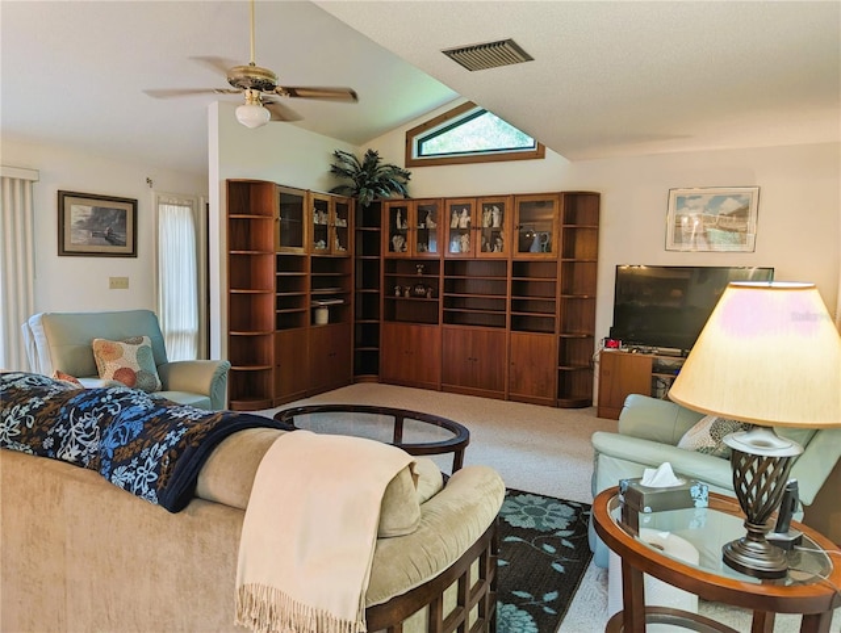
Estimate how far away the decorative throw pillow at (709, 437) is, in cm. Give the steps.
Endpoints: (677, 446), (750, 426)
Physical span: about 31.4 cm
Span in the image = sqrt((750 - 677)^2 + (446 - 426)^2) = 76 px
Focal length: about 580 px
Distance from the camera = focal length * physical span / span in the image = 580 * 31.4 / 76 = 239.6 cm
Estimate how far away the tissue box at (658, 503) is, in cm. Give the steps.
Endpoints: (620, 507), (708, 502)
Physical span: about 29.0 cm
Span in the image = sqrt((708 - 620)^2 + (507 - 502)^2) = 88 px
Distance from the camera = focal length * physical span / span in the image = 580 * 29.0 / 88 = 191.1 cm
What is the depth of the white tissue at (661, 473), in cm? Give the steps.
Endpoints: (640, 484), (680, 479)
Physical span: about 13.9 cm
Span in the image = sqrt((680 - 640)^2 + (484 - 479)^2) = 40 px
Distance from the camera = focal length * physical span / span in the image = 580 * 13.9 / 40 = 201.6 cm
